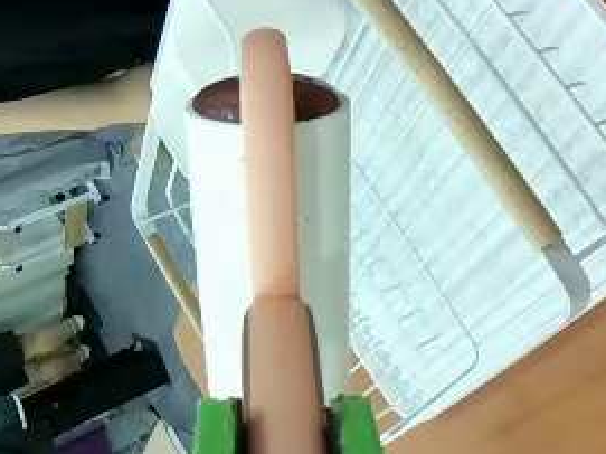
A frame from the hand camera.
(1) Estimate the camera's range to pixel (602, 3).
Solution: 41.4 cm.
(2) From the camera, how far is pixel (553, 168)?
Solution: 49.0 cm.
(3) Which of these two is further from the camera: pixel (434, 193), pixel (598, 269)?
Solution: Pixel (434, 193).
(4) Looking at this photo, what's the depth of pixel (43, 278)?
Solution: 417.7 cm.
(5) What is the distance between the camera and pixel (553, 45)?
Solution: 41.2 cm.
(6) Determine the distance from pixel (553, 168) to pixel (434, 193).
Solution: 12.5 cm.
(7) Distance of pixel (43, 278) relative to pixel (598, 269)?
Solution: 401.8 cm.
